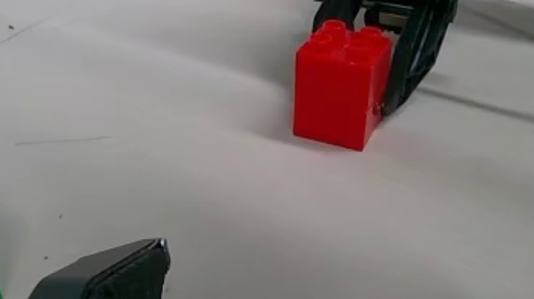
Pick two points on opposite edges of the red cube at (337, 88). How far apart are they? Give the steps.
Real size ~ 4.9 cm
Edges: (327, 143), (349, 29)
Apparent size = sqrt((349 - 327)**2 + (143 - 29)**2) = 116 px
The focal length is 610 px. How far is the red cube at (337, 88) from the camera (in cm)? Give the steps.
Depth = focal length * real size / apparent size = 610 * 4.9 / 116 = 25.8 cm
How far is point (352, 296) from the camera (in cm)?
18.5
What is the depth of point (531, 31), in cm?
36.7
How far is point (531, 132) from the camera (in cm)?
27.1
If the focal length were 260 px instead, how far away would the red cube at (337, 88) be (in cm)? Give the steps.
Depth = focal length * real size / apparent size = 260 * 4.9 / 116 = 11.0 cm
